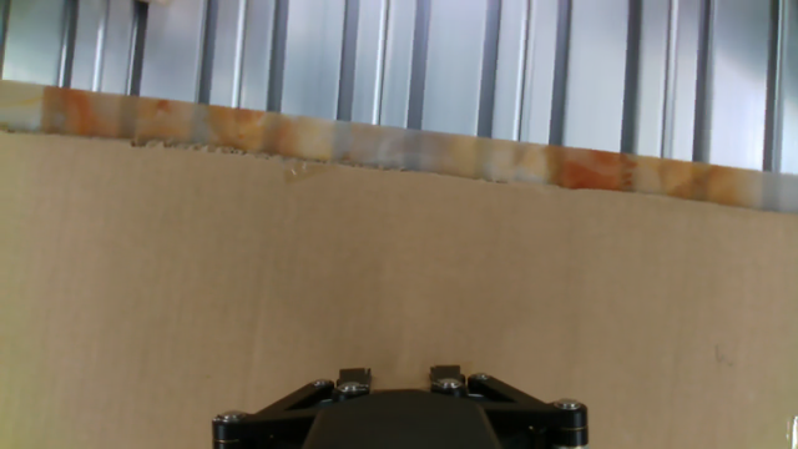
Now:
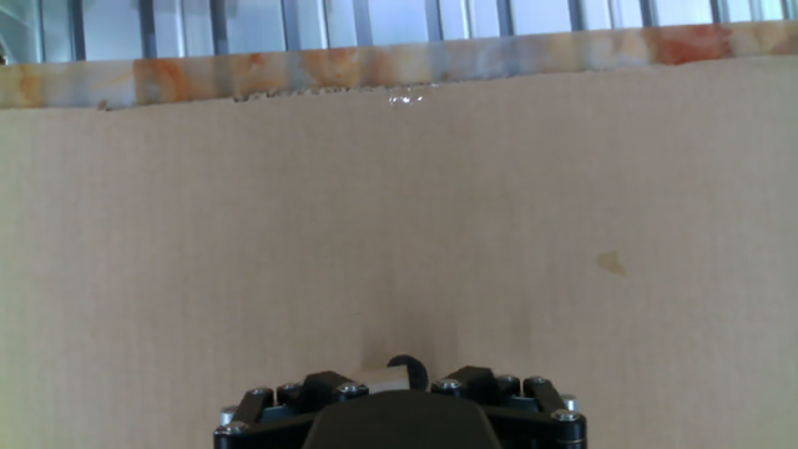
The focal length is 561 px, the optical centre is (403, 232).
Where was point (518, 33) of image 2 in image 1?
[424, 128]
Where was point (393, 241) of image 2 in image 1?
[258, 310]
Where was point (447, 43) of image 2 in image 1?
[353, 124]
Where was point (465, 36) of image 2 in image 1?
[373, 122]
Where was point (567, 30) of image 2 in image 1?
[473, 134]
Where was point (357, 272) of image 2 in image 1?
[216, 335]
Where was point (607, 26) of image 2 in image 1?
[513, 138]
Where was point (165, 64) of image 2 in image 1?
[75, 95]
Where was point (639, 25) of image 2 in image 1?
[544, 142]
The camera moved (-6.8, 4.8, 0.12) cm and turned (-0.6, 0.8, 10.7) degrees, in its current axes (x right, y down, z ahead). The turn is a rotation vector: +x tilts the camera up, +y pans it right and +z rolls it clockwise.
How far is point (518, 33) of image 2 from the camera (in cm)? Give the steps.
In image 1: (424, 128)
Lens distortion: small
With the camera's turn undone = (424, 128) rotated by (0.6, -0.8, -10.7) degrees = (396, 121)
Disparity in x = 396 − 518 = -122 px
Pixels from centre = 396 − 403 = -7 px
Depth = (focal length × move right − pixels from centre × move ahead) / disparity = (561 × (-6.8) − (-7) × 0.12) / (-122) = (-3814.8 − (-0.84)) / (-122) = -3813.96 / (-122) = 31.3 cm
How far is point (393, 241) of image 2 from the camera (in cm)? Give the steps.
In image 1: (258, 310)
Lens distortion: small
With the camera's turn undone = (258, 310) rotated by (0.6, -0.8, -10.7) degrees = (266, 331)
Disparity in x = 266 − 393 = -127 px
Pixels from centre = 266 − 403 = -137 px
Depth = (focal length × move right − pixels from centre × move ahead) / disparity = (561 × (-6.8) − (-137) × 0.12) / (-127) = (-3814.8 − (-16.44)) / (-127) = -3798.36 / (-127) = 29.9 cm
